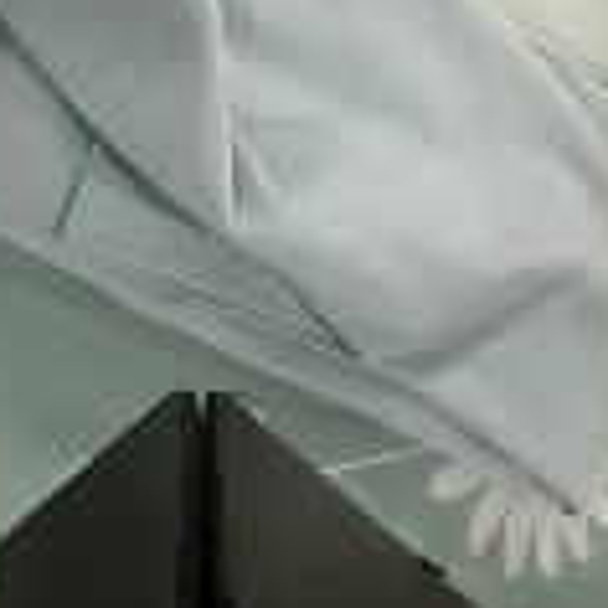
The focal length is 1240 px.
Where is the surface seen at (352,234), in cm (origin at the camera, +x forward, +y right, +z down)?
(43.9, 1.7, -2.5)

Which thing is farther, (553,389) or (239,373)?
(553,389)

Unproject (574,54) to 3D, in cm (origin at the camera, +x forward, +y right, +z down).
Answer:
(51.4, 11.1, -10.3)

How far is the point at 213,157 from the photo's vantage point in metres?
0.404

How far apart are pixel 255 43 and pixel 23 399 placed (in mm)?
145

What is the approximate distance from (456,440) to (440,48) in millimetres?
147

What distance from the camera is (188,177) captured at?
1.305ft

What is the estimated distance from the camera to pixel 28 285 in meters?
0.364

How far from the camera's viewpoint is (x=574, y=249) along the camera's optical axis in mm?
505

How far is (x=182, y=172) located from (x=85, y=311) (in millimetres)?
57

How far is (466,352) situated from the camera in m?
0.469

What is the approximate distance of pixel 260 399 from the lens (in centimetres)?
41.1

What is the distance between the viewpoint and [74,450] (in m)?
0.371

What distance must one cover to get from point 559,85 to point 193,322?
200 mm

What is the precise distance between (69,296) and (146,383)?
0.038 m

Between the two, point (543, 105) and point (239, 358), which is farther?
point (543, 105)

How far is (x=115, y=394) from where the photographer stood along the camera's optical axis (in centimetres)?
38.0

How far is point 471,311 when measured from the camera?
1.546 ft

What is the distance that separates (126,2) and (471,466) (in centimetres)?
21.2

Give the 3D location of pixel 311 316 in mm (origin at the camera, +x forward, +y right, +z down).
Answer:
(426, 3, 4)

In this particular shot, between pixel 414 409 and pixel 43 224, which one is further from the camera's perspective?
pixel 414 409
